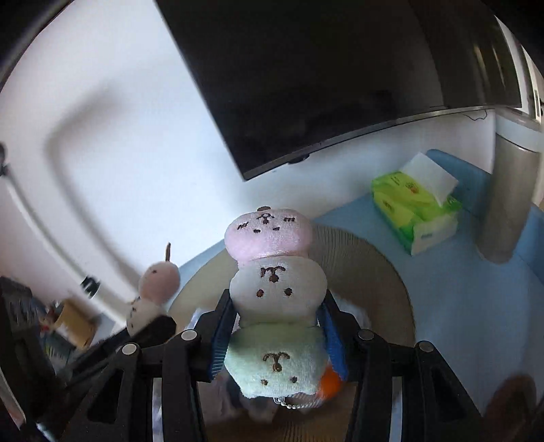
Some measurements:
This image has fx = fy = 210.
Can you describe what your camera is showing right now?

My black gripper fingers are around a stack of pink, white and green speckled plush balls, above a round brown container on a blue surface, with a dark screen behind.

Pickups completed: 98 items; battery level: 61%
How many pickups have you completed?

98 items

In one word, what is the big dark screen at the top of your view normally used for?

Viewing

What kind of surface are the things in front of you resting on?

They are on a blue tabletop.

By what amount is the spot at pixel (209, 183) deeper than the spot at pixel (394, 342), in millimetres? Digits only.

188

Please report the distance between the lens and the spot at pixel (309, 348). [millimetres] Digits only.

97

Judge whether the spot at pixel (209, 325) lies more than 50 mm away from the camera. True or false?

True

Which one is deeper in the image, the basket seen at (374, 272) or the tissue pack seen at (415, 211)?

tissue pack

